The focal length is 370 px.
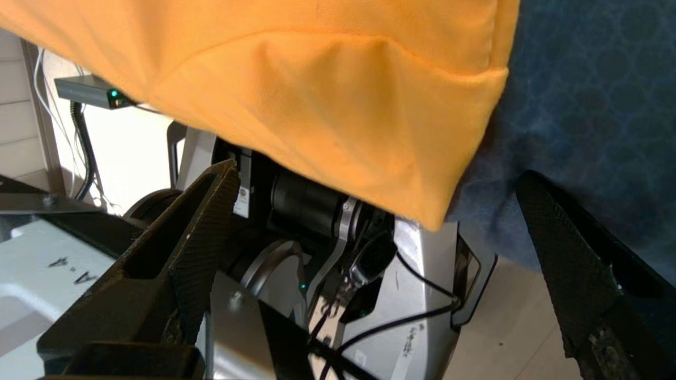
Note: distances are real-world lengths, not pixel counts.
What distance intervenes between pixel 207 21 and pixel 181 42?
0.02m

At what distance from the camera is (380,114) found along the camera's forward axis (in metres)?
0.10

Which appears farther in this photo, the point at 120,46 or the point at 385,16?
the point at 120,46

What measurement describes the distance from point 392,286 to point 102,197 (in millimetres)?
1196

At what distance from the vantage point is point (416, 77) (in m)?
0.09

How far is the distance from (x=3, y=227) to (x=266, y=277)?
0.23 metres

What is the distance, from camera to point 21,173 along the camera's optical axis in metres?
1.23

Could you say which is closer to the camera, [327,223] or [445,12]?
[445,12]

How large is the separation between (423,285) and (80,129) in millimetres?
1193

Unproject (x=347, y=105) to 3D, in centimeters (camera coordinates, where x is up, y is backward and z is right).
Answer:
(2.4, -10.4, 0.3)

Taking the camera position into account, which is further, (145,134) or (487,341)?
(145,134)

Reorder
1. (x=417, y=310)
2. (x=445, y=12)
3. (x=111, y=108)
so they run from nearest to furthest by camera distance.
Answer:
(x=445, y=12)
(x=417, y=310)
(x=111, y=108)

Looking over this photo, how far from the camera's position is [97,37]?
16.2cm

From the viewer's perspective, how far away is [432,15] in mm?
77

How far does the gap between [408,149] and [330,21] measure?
0.04 metres

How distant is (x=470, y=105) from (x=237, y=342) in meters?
0.22

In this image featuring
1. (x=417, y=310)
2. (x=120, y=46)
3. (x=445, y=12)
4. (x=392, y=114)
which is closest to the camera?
(x=445, y=12)

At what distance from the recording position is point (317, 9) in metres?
0.09

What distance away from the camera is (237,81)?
0.387 ft

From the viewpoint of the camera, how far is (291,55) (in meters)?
0.10

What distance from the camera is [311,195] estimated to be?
592 millimetres

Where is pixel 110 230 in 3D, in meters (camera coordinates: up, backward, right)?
(-0.036, -0.327, -0.202)

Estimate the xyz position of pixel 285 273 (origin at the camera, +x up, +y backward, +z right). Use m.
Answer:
(-0.088, -0.386, -0.055)
